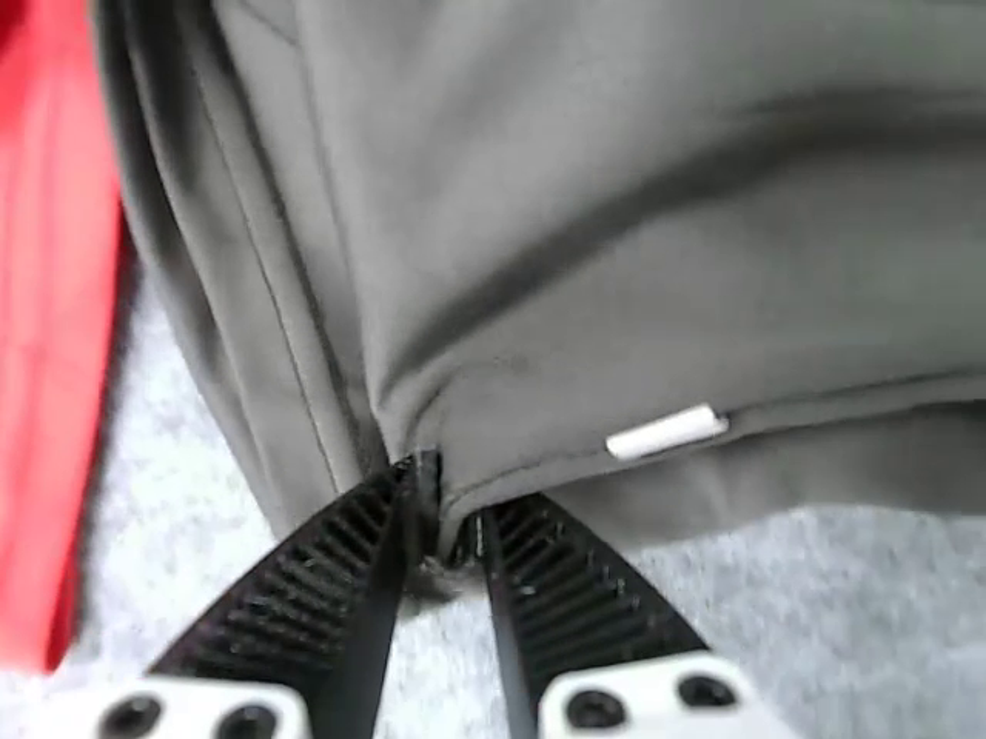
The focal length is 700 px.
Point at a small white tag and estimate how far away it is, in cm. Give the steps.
Position in the image: (666, 434)
Edge pixels: (609, 453), (722, 416)
Size in the image = sqrt((722 - 609)^2 + (453 - 416)^2) = 119 px
True size ≈ 2.3 cm
Distance from the camera = focal length * true size / size in the image = 700 * 2.3 / 119 = 13.5 cm
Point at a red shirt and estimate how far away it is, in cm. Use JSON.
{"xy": [46, 308], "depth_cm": 13.1}
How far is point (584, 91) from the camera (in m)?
0.132
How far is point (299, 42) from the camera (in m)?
0.136
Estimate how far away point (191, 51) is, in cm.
14.2
